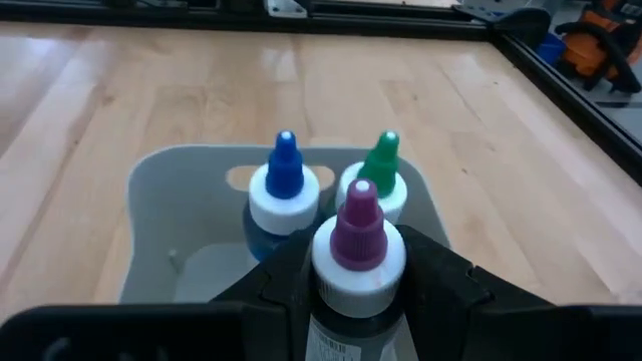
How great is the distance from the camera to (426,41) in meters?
0.457

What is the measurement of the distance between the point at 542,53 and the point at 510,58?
7.065 ft

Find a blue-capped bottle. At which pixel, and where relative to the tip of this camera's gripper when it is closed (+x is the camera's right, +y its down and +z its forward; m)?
[283, 191], offset (-0.024, -0.016, 0.006)

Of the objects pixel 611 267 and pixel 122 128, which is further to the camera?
pixel 122 128

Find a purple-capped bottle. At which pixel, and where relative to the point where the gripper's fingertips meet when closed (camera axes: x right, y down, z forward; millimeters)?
(358, 264), offset (-2, 2, -28)

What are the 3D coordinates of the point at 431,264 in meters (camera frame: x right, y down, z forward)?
(0.026, 0.019, 0.077)

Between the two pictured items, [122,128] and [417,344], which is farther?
[122,128]

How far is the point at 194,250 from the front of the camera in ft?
0.655

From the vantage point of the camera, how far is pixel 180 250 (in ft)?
0.618

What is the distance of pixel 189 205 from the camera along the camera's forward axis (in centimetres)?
17.3

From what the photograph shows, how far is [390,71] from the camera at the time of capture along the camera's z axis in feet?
1.277

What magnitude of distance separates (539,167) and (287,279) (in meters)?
0.313

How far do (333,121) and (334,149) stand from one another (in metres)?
0.153

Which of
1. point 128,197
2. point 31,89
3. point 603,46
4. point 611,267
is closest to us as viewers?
point 128,197

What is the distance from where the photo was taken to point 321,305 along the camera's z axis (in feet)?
0.304

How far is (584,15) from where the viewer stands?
210.7 cm

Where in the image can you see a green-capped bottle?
[378,175]

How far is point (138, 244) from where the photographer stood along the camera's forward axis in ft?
0.477

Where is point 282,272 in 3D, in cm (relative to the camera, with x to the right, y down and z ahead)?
(-0.9, 2.0, 7.2)

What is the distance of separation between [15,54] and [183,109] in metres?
0.198
